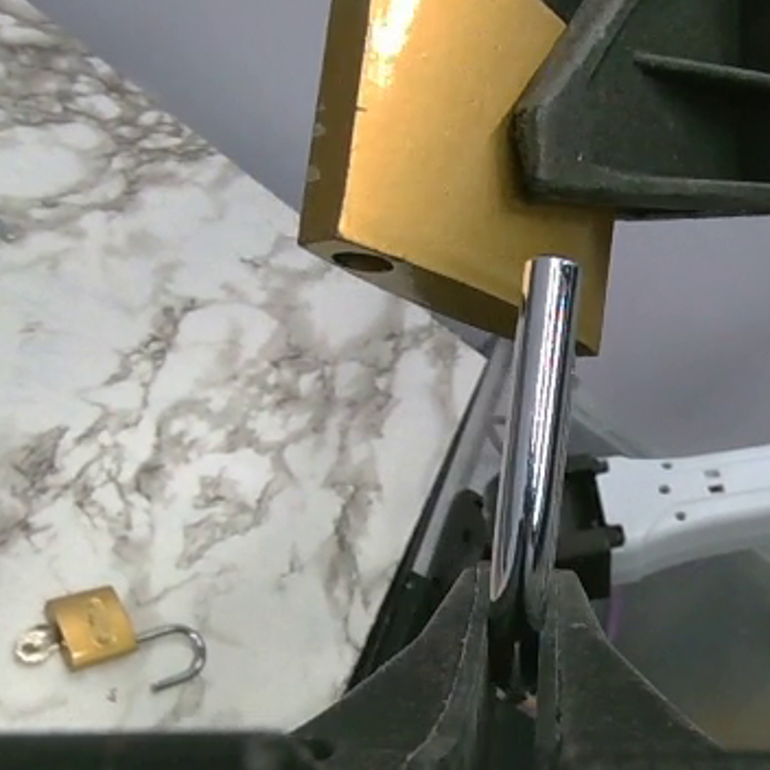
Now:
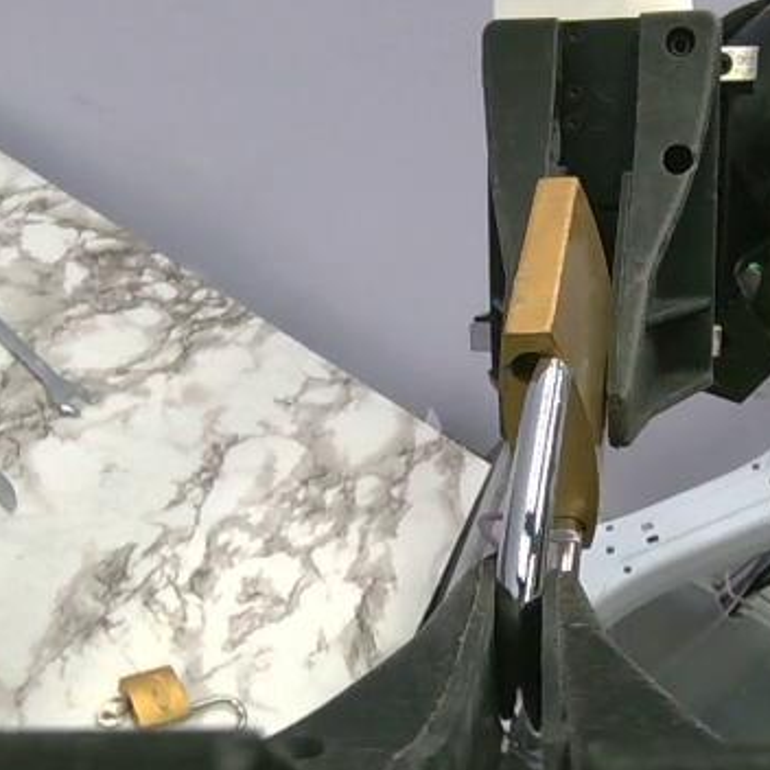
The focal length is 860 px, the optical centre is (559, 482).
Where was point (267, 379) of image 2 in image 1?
[232, 233]
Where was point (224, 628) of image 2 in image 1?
[177, 540]
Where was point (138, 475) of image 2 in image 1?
[71, 340]
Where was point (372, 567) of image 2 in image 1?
[355, 472]
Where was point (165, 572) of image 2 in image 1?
[104, 465]
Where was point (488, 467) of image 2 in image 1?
[484, 361]
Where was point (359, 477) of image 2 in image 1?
[340, 363]
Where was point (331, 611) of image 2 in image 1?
[306, 523]
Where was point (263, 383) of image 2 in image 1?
[227, 238]
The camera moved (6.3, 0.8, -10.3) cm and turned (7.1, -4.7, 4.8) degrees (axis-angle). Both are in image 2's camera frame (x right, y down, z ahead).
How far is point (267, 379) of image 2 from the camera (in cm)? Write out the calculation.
In image 1: (232, 233)
Lens distortion: small
Corrected for the turn = (232, 233) rotated by (-7.1, 4.7, -4.8) degrees = (303, 374)
Parallax in x = 303 - 267 = 36 px
Pixels from centre = 303 - 559 = -256 px
Depth = (focal length · move right - pixels from centre · move ahead) / parallax = (860 · 6.3 - (-256) · (-10.3)) / 36 = (5418 - 2636.8) / 36 = 2781.2 / 36 = 77.3 cm
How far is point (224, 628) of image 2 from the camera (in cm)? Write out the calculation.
In image 1: (177, 540)
Lens distortion: small
Corrected for the turn = (177, 540) rotated by (-7.1, 4.7, -4.8) degrees = (263, 673)
Parallax in y = 673 - 628 = 45 px
Pixels from centre = 673 - 482 = 191 px
Depth = (focal length · move down - pixels from centre · move ahead) / parallax = (860 · 0.8 - 191 · (-10.3)) / 45 = (688 - (-1967.3)) / 45 = 2655.3 / 45 = 59.0 cm
